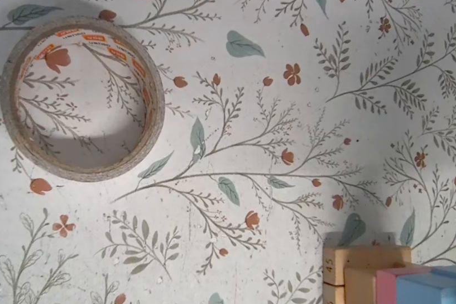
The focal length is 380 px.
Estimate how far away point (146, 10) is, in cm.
25.6
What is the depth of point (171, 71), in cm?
25.9
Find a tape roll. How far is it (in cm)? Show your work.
Location: (85, 33)
Edge pixels: (0, 99), (163, 99)
Size in pixels = 163 - 0 = 163 px
Physical size ≈ 9.0 cm
Distance = focal length · physical size / size in pixels = 380 · 9.0 / 163 = 21.0 cm
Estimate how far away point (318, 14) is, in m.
0.30
